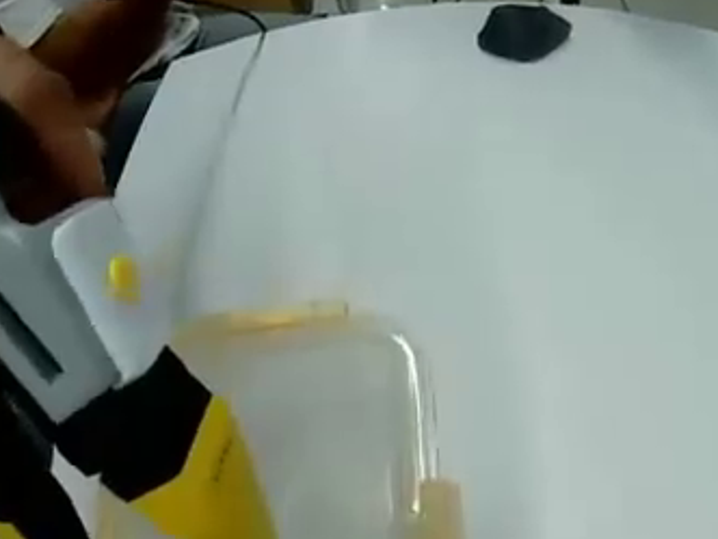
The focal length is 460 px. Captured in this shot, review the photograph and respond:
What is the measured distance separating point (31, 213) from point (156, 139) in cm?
32.2

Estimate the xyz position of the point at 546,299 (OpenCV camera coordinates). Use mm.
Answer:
(97, 13, 224)

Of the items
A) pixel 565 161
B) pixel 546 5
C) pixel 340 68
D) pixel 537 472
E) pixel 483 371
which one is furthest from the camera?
pixel 546 5

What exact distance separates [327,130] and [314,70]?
9.4 centimetres

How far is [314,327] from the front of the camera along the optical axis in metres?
0.235

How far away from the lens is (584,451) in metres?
0.179

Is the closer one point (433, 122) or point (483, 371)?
point (483, 371)

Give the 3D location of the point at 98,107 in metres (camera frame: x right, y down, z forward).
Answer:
(-0.406, -0.281, 0.617)

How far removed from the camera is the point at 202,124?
35.9 centimetres

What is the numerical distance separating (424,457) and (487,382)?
0.047 metres

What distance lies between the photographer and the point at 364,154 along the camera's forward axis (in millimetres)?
301

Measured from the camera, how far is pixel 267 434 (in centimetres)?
20.7

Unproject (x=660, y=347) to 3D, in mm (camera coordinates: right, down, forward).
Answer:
(159, 33, 199)

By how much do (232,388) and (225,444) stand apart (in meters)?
0.137

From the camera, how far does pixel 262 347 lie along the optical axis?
0.233 m

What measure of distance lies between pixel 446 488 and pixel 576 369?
86 millimetres

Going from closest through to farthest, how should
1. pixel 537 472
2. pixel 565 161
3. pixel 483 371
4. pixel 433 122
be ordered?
pixel 537 472 → pixel 483 371 → pixel 565 161 → pixel 433 122

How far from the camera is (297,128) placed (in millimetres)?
329

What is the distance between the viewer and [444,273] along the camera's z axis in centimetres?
24.1

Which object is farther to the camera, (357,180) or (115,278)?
(357,180)

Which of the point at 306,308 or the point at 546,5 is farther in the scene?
the point at 546,5

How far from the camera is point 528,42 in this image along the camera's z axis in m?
0.331

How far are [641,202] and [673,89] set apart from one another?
0.173 meters
